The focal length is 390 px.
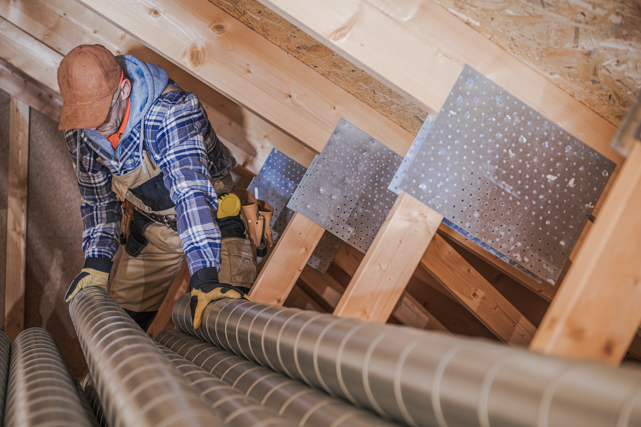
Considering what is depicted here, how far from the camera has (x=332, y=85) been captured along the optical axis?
150 cm

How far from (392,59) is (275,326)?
2.21 ft

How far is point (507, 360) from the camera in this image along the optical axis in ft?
1.55

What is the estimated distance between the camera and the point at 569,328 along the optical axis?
54cm

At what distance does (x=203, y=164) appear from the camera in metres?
1.38

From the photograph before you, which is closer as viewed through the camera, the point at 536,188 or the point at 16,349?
the point at 536,188

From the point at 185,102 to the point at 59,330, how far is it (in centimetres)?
200

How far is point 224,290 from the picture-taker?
1220 mm

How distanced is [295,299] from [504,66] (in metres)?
2.95

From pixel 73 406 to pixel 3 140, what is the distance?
2400 millimetres

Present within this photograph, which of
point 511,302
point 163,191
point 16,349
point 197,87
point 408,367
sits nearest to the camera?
point 408,367

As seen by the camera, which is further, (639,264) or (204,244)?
(204,244)

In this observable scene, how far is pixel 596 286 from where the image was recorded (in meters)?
0.54

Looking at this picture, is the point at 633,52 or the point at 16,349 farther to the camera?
the point at 16,349

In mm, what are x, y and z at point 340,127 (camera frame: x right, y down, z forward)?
(77, -335, 1522)

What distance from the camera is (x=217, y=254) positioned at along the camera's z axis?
131cm

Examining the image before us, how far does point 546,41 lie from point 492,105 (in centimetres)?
17

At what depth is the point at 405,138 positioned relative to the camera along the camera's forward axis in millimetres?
1494

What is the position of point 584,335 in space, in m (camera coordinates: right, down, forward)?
(0.37, 0.17, 0.55)

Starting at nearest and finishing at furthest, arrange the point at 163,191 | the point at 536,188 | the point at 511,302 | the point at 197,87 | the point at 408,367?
the point at 408,367 < the point at 536,188 < the point at 163,191 < the point at 197,87 < the point at 511,302

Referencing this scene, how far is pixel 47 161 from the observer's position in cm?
255

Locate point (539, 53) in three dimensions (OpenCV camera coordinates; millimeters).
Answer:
(503, -367, 896)

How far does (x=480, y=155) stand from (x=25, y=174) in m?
2.74
